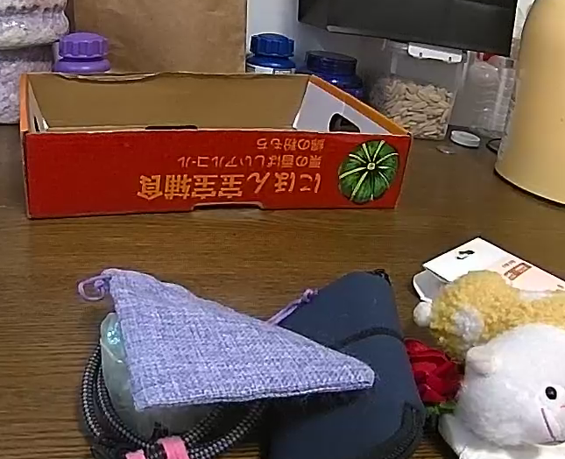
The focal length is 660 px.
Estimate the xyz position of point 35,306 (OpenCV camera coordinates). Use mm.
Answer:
(-148, 45, 372)

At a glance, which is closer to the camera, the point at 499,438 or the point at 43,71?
the point at 499,438

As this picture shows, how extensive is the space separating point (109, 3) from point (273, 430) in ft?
1.949

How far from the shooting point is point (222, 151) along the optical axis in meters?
0.504

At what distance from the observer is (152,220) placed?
50.2 cm

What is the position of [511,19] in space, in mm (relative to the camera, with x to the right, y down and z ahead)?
(298, -267, 768)

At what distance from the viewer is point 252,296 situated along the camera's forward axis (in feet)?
1.365

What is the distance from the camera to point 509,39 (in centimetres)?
77.8

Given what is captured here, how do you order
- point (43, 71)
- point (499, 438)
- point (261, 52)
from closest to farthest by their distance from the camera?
point (499, 438)
point (43, 71)
point (261, 52)

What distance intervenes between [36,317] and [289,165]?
0.816 ft

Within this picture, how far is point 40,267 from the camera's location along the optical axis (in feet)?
1.361

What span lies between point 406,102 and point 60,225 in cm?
48.8

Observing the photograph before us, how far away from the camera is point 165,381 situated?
9.17 inches

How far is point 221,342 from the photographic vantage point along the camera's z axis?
0.265 meters

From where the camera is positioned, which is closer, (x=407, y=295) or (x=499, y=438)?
(x=499, y=438)

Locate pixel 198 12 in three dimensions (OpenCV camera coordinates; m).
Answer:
(-0.088, -0.252, 0.726)

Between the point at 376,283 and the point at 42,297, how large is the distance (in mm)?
201

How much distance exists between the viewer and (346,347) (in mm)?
298

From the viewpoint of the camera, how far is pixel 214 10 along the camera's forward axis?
2.403 feet

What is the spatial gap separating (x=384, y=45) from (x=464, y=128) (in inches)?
8.76

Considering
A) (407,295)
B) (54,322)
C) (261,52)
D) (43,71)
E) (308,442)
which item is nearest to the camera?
(308,442)

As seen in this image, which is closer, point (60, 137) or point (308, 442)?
point (308, 442)

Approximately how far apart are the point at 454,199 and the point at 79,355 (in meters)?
0.430
